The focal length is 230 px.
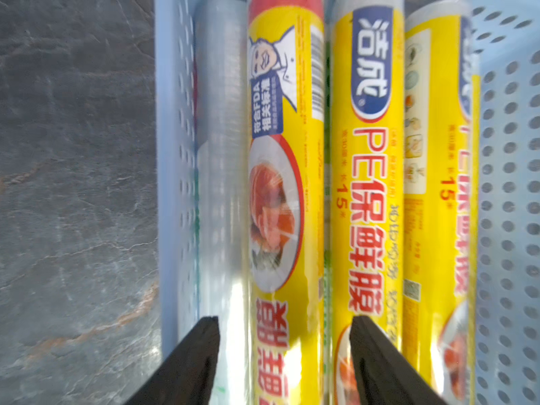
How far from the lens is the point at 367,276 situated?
114mm

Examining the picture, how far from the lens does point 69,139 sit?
156 mm

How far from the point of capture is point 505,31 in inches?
6.06

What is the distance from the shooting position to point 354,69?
4.52 inches

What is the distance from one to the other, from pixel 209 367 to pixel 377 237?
9.1 centimetres

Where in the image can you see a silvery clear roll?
[222, 176]

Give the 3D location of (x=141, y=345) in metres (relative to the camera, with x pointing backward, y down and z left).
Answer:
(-0.170, 0.097, 0.093)

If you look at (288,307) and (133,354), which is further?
(133,354)

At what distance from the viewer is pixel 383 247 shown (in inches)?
4.47

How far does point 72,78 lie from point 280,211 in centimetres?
16.4

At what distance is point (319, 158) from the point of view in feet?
0.372

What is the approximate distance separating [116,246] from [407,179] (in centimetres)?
19.7

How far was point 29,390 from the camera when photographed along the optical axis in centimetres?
15.8

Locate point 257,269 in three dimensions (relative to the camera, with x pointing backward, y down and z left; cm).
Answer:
(-11.3, 3.1, 0.6)

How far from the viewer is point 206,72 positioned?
13.3 centimetres

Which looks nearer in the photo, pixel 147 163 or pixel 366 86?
pixel 366 86

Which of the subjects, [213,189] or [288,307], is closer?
[288,307]

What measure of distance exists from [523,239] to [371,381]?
0.611 ft
